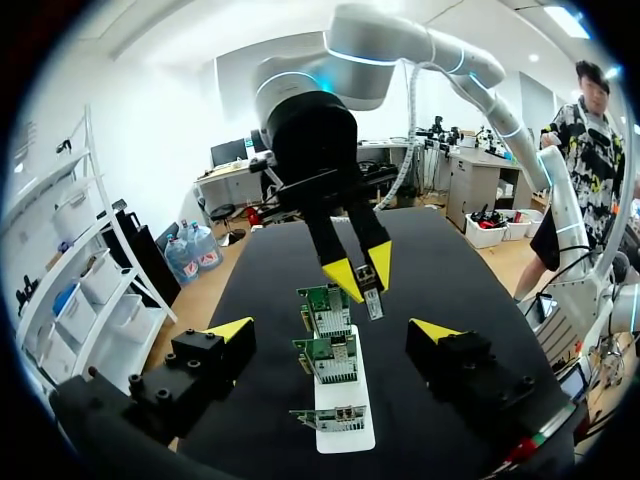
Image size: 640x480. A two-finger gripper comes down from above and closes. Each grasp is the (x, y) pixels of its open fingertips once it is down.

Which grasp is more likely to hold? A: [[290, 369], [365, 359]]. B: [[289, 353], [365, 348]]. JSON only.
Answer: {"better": "B", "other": "slips"}

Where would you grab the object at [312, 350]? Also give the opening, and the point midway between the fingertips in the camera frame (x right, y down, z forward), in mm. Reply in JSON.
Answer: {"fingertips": [[289, 355], [365, 346]], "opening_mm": 84, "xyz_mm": [-3, 118, 209]}

